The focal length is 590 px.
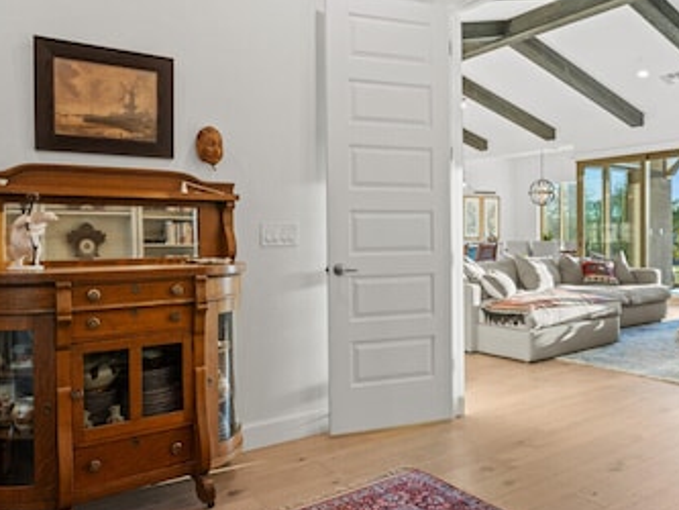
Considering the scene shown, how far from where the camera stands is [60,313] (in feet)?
6.95

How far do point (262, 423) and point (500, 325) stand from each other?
288cm

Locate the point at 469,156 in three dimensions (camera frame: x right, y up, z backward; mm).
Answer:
(2763, 2087, -12203)

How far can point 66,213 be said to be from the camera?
2.59 metres

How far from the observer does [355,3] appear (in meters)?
3.20

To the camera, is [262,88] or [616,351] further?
[616,351]

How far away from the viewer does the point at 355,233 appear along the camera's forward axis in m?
3.24

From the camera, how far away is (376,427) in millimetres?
3294

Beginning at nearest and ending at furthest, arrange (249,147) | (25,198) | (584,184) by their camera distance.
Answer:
(25,198) → (249,147) → (584,184)

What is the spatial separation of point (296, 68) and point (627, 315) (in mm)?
5248

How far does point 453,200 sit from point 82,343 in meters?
2.22

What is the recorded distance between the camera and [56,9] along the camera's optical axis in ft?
8.44

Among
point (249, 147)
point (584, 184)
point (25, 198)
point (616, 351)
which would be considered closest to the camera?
point (25, 198)

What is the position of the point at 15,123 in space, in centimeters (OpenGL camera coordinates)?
(-135, 55, -251)

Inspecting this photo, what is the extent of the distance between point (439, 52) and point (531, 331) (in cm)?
267

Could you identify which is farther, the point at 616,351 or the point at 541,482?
the point at 616,351

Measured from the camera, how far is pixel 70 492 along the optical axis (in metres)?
2.13

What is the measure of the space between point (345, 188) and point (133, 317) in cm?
136

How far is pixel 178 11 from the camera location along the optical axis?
2865 mm

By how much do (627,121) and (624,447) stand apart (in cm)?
743

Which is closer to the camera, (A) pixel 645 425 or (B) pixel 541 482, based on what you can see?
(B) pixel 541 482

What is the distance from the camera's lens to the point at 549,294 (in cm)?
588

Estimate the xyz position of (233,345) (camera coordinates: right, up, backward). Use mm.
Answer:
(-491, -423, -2799)
